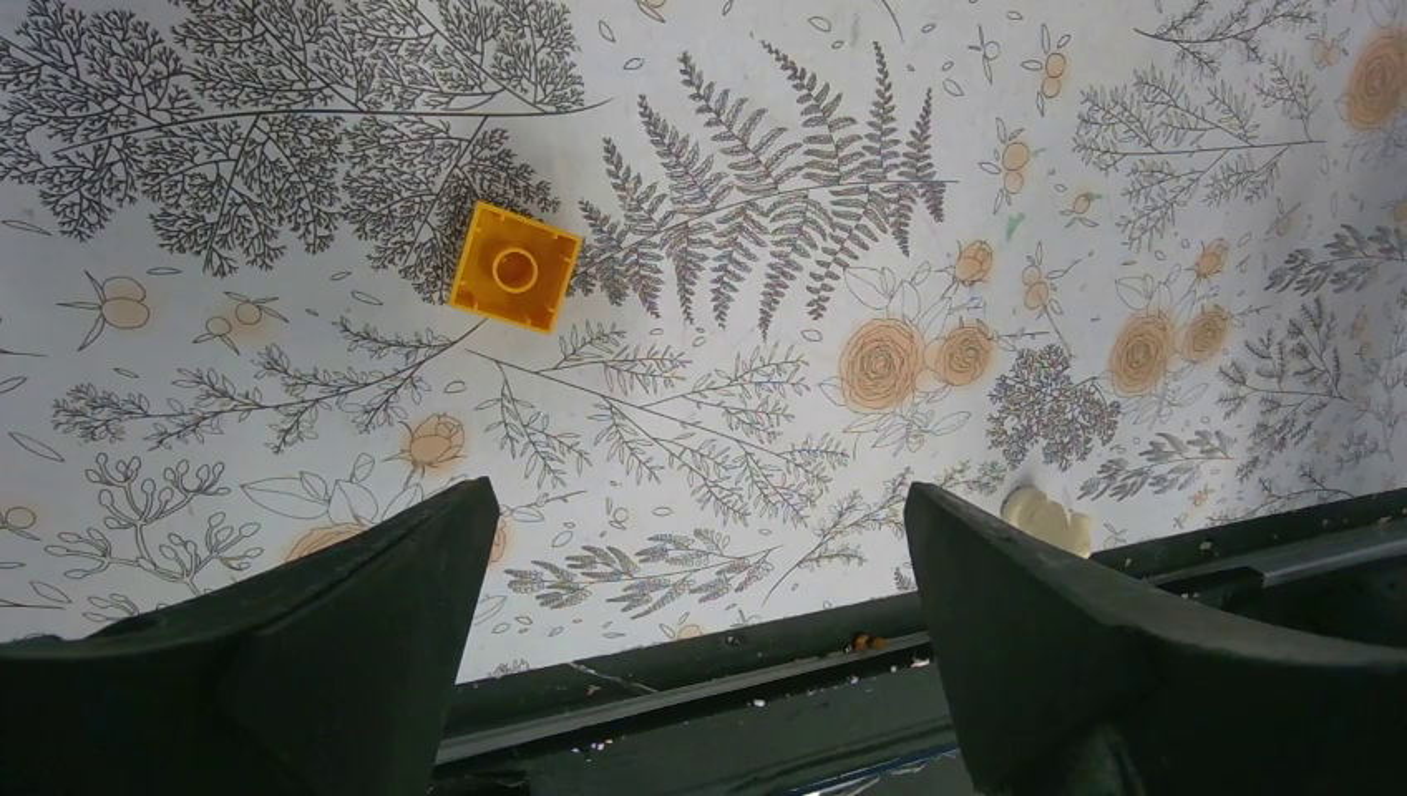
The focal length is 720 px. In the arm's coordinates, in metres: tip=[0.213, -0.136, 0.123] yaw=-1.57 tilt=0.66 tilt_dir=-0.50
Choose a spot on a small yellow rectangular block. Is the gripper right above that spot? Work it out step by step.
Small yellow rectangular block: pixel (520, 252)
Going straight down, the gripper lands at: (587, 367)
Offset right in the picture ≈ -0.022 m
Offset up in the picture ≈ 0.043 m
Picture right, in the arm's axes = (cos(yaw), sin(yaw)) = (cos(-1.57), sin(-1.57)) = (0.001, -1.000)
Picture up, in the arm's axes = (-sin(yaw), cos(yaw)) = (1.000, 0.001)
Move = offset right × picture right + offset up × picture up = -0.022 × (0.001, -1.000) + 0.043 × (1.000, 0.001) = (0.043, 0.022) m
Goal = tip + move = (0.213, -0.136) + (0.043, 0.022) = (0.256, -0.114) m
Distance to move = √(0.043² + 0.022²) = 0.048 m
Lined up (within 0.02 m)? 0.048 ≥ 0.02, so no
